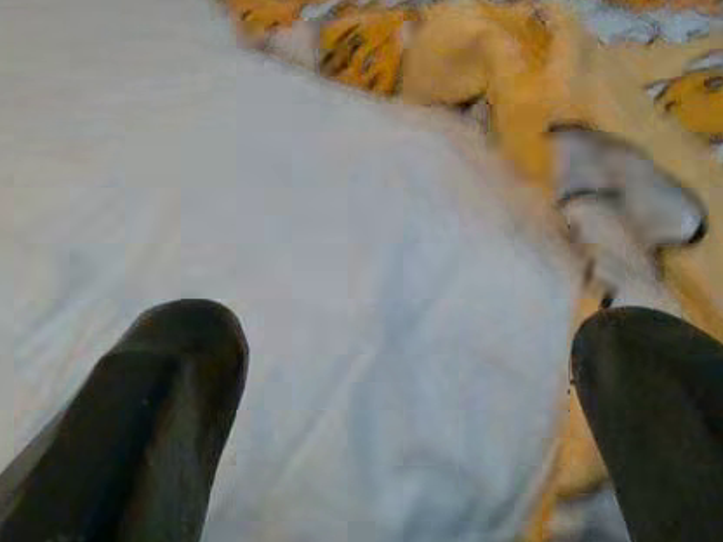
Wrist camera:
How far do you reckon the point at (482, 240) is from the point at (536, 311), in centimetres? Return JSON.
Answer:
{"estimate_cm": 6.7}
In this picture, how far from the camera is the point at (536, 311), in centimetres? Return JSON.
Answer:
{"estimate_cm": 39.9}
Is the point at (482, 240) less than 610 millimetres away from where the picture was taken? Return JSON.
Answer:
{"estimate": true}
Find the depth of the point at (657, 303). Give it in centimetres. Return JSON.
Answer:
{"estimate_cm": 38.2}
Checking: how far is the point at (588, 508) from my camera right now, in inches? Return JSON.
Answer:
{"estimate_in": 13.6}
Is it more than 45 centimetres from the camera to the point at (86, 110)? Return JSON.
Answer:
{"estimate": true}
